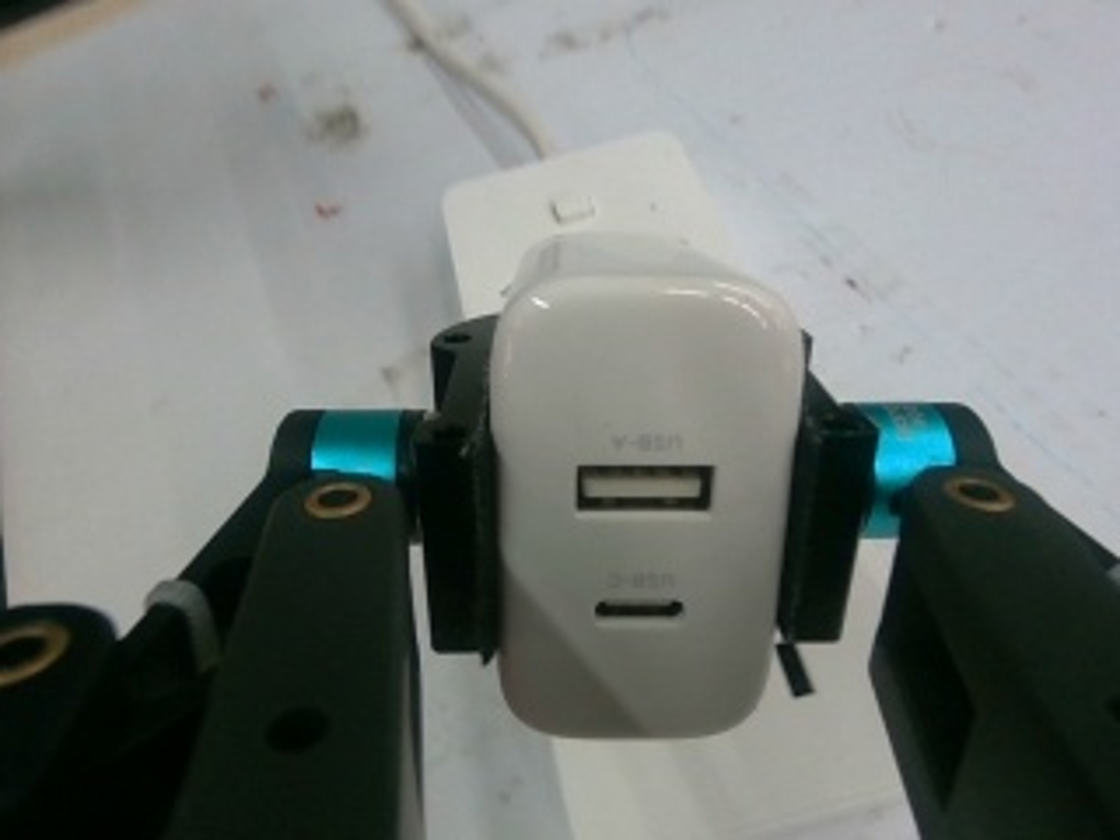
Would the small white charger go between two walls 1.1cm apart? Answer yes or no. No
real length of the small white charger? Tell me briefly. Maybe 4.2cm.
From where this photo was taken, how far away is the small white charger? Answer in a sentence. I'd say 6.4cm.
